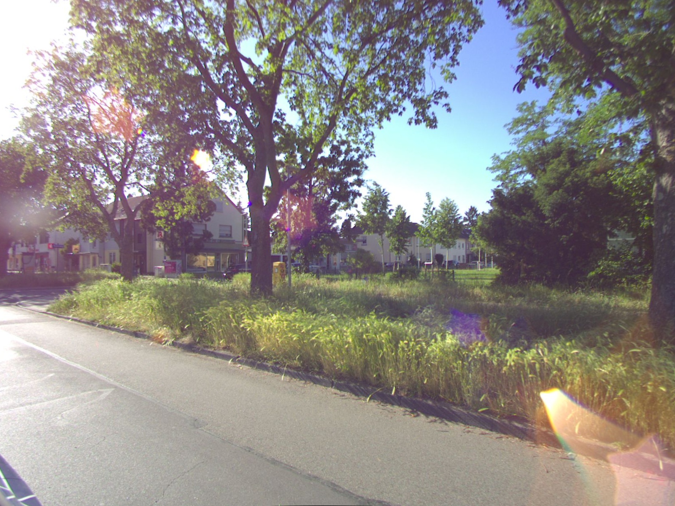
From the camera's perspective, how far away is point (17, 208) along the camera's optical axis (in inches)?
1286

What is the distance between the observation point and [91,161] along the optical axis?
15246 mm

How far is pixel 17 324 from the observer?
1113 centimetres

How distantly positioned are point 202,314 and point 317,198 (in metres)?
16.2

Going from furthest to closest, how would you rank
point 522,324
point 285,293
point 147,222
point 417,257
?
point 417,257
point 147,222
point 285,293
point 522,324

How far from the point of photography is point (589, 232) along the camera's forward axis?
48.2 ft

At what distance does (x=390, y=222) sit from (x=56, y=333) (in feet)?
83.4

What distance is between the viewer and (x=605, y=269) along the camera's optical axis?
13582mm

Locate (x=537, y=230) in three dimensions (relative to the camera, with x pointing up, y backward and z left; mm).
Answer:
(776, -15223, -7120)

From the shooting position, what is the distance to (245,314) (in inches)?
292

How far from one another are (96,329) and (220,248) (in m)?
38.0

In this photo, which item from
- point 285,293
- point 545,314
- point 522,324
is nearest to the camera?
point 522,324

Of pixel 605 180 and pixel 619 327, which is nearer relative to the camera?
pixel 619 327

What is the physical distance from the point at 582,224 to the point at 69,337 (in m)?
15.7

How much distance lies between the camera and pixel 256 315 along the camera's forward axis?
738 centimetres

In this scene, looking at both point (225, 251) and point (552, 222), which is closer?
point (552, 222)

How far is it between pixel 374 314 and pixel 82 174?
12.9 m

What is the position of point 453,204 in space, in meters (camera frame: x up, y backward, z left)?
(4.60, -41.09, -11.20)

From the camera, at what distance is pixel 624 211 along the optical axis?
1340 centimetres

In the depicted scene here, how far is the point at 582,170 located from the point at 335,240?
12604mm

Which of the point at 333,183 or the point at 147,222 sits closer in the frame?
the point at 333,183

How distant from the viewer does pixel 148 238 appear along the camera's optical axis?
150 feet

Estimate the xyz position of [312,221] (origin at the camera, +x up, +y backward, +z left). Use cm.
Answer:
(158, -2160, 128)
